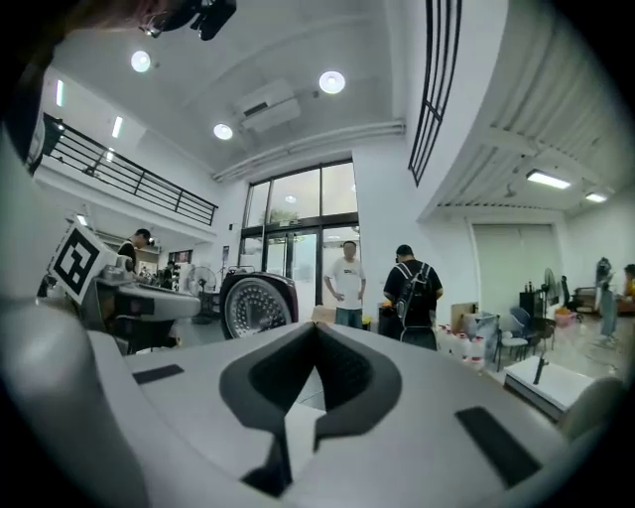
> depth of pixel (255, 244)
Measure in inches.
165.1in.
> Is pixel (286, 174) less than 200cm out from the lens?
No.
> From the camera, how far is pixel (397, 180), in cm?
289.4cm.
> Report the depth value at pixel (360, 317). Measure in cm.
207.6cm.
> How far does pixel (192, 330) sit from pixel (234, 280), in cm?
356.7cm.
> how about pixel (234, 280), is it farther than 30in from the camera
No.
